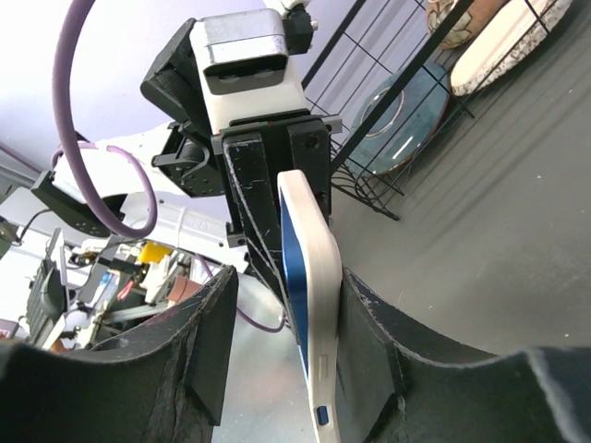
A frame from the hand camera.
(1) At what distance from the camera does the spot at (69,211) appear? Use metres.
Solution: 0.456
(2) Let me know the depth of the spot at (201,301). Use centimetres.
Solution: 10.3
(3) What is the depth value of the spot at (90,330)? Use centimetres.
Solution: 271.8
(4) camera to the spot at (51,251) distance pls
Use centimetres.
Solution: 74.1
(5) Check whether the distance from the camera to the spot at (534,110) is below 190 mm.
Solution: No.
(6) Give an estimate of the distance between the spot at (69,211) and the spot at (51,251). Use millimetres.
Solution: 367
